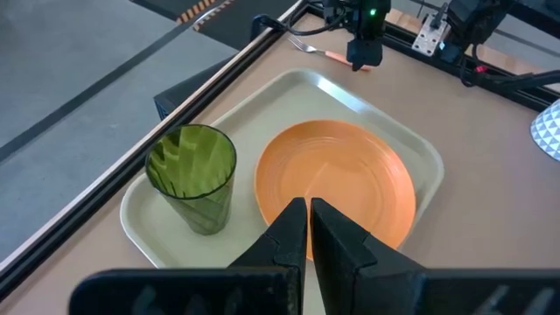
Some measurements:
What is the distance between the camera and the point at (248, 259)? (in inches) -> 2.4 inches
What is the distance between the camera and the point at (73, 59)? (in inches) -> 74.6 inches
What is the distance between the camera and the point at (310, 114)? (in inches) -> 21.7 inches
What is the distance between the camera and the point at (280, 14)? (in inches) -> 89.3 inches
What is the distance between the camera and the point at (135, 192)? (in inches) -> 17.0 inches
